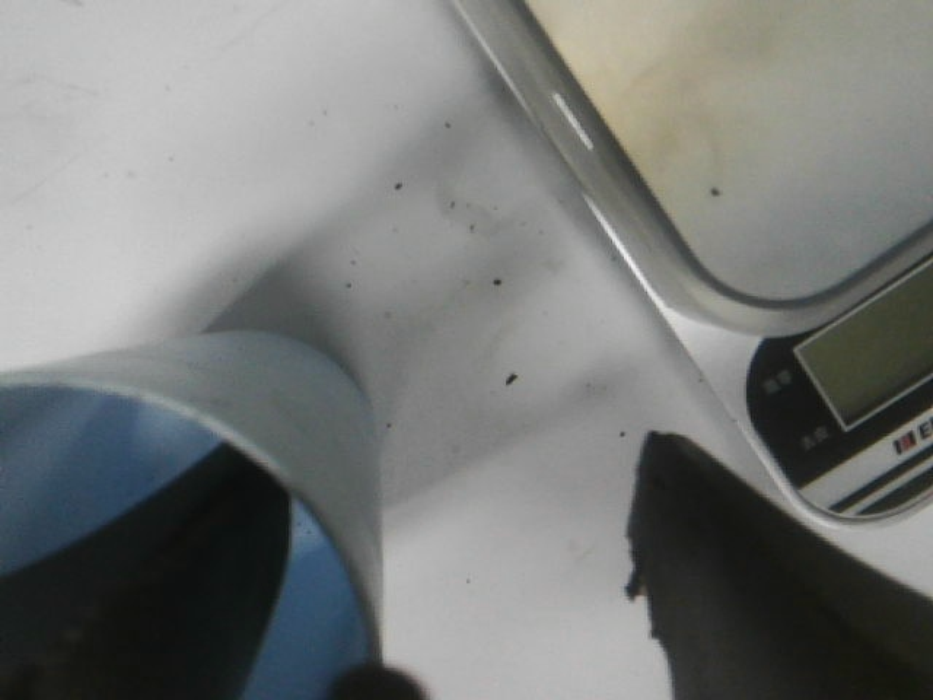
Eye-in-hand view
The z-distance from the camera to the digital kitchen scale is 12.2 centimetres.
